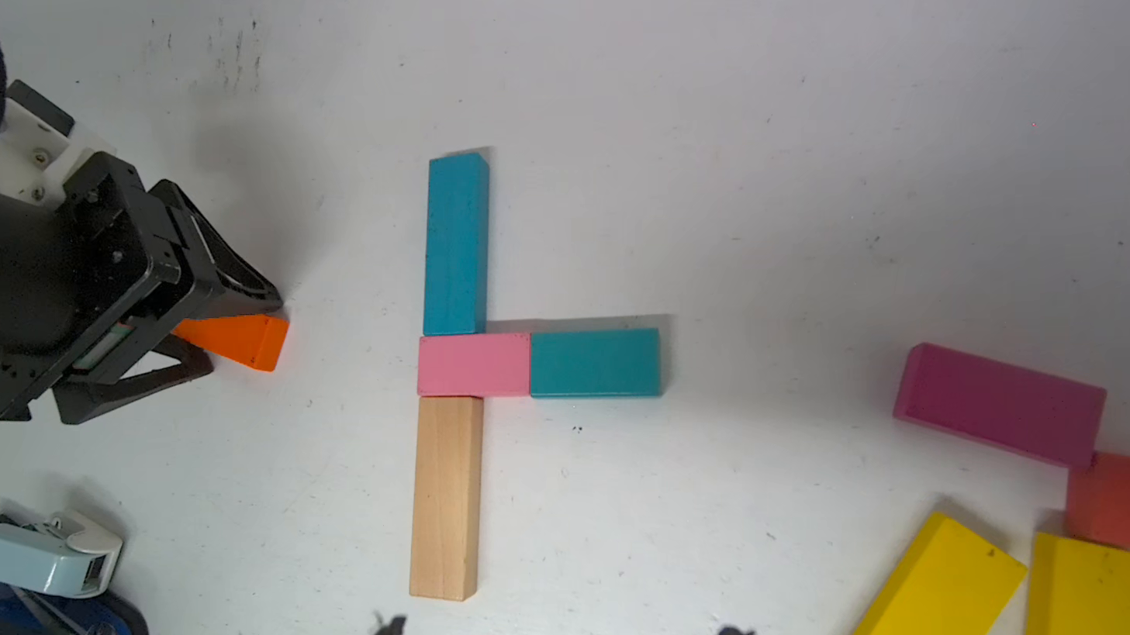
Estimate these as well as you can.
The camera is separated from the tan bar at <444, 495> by 24.9cm.
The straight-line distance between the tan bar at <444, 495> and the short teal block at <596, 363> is 9.3cm.
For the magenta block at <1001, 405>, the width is 2.9cm.
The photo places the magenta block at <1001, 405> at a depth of 19.6cm.
